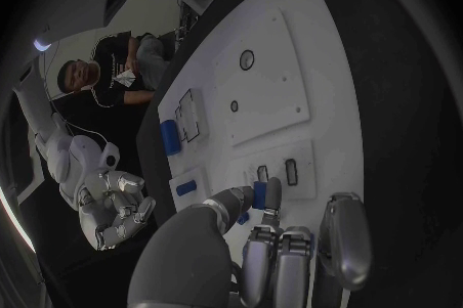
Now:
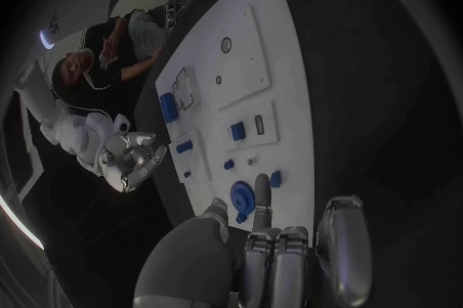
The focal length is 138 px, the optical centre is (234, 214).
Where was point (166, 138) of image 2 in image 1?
[166, 173]
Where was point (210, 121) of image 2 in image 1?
[220, 159]
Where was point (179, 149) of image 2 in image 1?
[180, 191]
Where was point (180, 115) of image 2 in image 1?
[184, 147]
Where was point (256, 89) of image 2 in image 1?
[289, 122]
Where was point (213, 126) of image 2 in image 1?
[224, 166]
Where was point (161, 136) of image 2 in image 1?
[161, 170]
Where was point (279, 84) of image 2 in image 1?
[320, 117]
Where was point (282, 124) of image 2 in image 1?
[322, 173]
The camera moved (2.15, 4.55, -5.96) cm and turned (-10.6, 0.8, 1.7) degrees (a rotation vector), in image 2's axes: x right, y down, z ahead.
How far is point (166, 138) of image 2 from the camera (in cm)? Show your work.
Same point in image 1: (166, 173)
Lens distortion: too large to triangulate
Depth by eye ≈ 40.2 cm
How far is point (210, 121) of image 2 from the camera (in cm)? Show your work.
Same point in image 1: (220, 159)
Lens distortion: too large to triangulate
Depth by eye ≈ 25.9 cm
